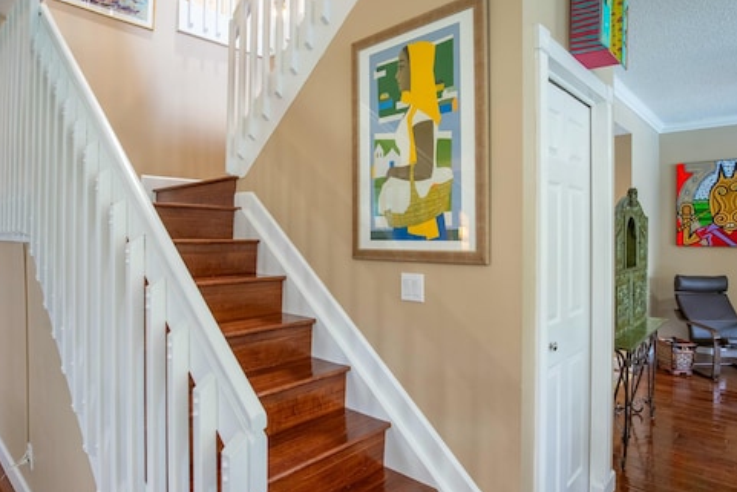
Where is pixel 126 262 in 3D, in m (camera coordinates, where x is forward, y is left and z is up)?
(1.28, 0.67, -0.05)

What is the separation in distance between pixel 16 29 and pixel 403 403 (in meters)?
2.50

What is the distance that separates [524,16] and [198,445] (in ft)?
5.60

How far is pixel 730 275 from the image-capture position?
17.8ft

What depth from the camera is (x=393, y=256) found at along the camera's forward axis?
204 centimetres

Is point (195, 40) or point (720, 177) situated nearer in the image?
point (195, 40)

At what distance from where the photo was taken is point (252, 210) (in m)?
2.71

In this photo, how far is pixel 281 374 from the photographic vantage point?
2074 millimetres

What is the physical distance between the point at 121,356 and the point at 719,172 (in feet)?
21.1

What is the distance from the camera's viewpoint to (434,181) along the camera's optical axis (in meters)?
1.89

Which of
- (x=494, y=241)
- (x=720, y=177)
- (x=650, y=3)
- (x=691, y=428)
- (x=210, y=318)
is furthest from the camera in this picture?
(x=720, y=177)

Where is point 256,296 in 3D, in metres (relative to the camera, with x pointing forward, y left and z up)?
(2.38, 0.58, -0.26)

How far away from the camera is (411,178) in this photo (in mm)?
1966

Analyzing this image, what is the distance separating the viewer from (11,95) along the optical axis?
2.31m

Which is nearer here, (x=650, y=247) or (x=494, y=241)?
(x=494, y=241)

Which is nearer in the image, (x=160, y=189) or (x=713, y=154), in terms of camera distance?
(x=160, y=189)

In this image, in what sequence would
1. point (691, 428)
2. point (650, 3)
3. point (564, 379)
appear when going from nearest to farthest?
point (564, 379) → point (650, 3) → point (691, 428)

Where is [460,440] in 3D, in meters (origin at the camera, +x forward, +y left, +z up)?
(1.86, -0.37, -0.78)

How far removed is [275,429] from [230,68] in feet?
6.88

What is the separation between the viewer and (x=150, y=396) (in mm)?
1196

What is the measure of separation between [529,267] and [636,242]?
2.57 meters

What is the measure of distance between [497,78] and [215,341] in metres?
1.36

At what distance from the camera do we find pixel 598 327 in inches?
92.7
